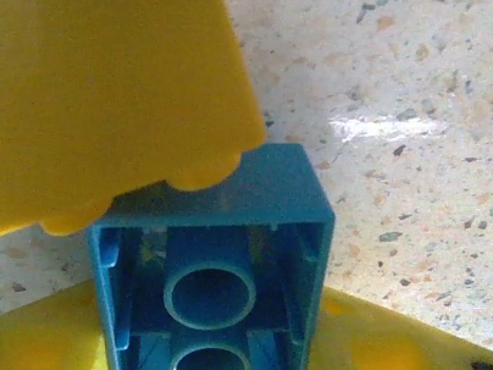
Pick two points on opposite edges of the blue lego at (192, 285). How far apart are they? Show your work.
Physical size: about 3.1 cm
Edge pixels: (97, 285), (321, 285)
Apparent size = 321 - 97 = 224 px
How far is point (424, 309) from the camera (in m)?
0.106
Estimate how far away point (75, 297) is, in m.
0.081
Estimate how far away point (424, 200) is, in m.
0.092
